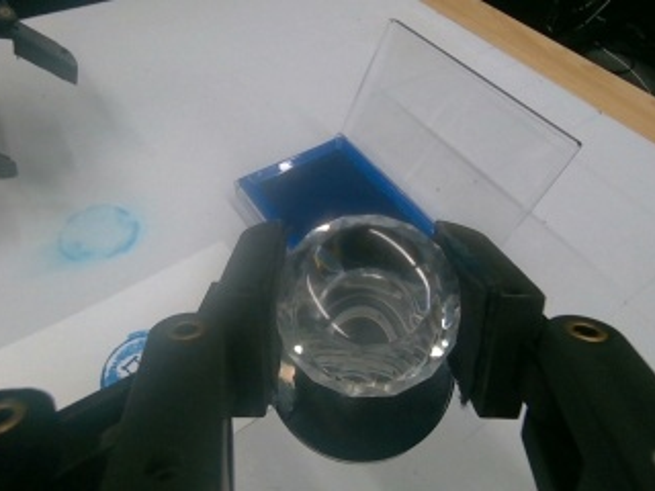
depth at the stamp at (365, 305) - 86 millimetres.
measured distance pixel (48, 148) to the stamp at (365, 305) - 325 millimetres.
more distant: pixel (582, 326) or pixel (578, 228) - Pixel (578, 228).
nearer to lens (pixel (602, 205) / pixel (181, 295)) - Pixel (181, 295).
more distant: pixel (289, 467) or pixel (48, 148) - Pixel (48, 148).
